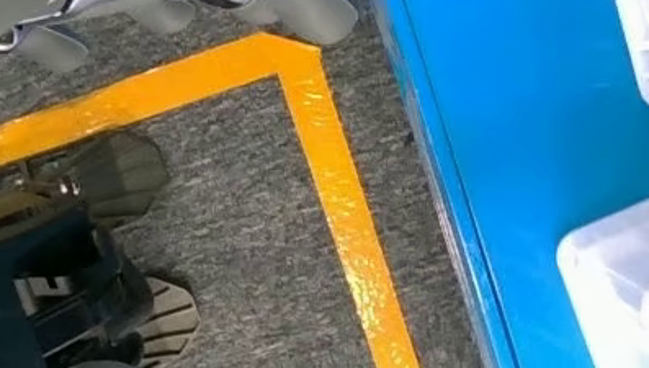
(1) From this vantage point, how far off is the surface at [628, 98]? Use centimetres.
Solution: 44.3 cm
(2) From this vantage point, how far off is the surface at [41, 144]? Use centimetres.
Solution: 59.9 cm
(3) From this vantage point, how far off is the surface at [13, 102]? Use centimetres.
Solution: 59.2 cm
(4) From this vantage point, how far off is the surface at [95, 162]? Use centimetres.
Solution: 59.6 cm
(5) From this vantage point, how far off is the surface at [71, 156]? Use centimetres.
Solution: 59.7 cm
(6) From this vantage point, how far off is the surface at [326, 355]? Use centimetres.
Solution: 67.4 cm
